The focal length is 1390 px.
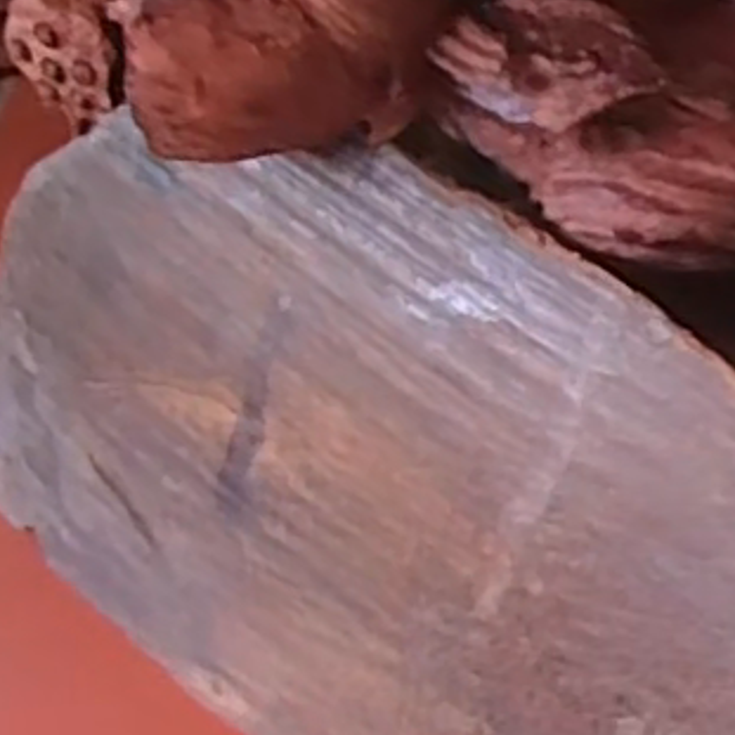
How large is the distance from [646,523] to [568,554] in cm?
1.6

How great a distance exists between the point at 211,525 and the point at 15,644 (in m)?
0.081

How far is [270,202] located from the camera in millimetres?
264

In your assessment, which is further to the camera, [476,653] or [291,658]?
[291,658]

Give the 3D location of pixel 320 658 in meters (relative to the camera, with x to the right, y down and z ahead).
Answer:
(-0.009, 0.059, 0.282)

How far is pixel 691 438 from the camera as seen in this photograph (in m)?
0.222

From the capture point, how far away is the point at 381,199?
9.86 inches

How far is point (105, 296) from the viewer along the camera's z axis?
292 mm

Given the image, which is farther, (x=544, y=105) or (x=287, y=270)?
(x=287, y=270)

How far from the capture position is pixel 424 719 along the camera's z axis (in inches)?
10.54

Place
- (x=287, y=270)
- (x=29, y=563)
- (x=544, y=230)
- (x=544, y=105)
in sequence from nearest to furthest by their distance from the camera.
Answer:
1. (x=544, y=105)
2. (x=544, y=230)
3. (x=287, y=270)
4. (x=29, y=563)

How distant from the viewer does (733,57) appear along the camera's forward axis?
0.216 m

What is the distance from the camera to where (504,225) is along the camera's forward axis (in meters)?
0.238

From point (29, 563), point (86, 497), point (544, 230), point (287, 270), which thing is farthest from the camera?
point (29, 563)

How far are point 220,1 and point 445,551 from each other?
0.105m

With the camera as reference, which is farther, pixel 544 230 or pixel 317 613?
pixel 317 613

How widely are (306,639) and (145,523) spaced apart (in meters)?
0.047

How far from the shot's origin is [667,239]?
9.06 inches

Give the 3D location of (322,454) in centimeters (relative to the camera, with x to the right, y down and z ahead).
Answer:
(-0.8, 1.7, 26.5)

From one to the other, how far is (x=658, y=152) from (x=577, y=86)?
0.020 metres

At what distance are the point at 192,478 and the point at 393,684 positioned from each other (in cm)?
5.9

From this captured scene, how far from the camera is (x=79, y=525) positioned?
0.323 meters

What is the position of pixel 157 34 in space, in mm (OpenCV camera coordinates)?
(-30, -48, 205)
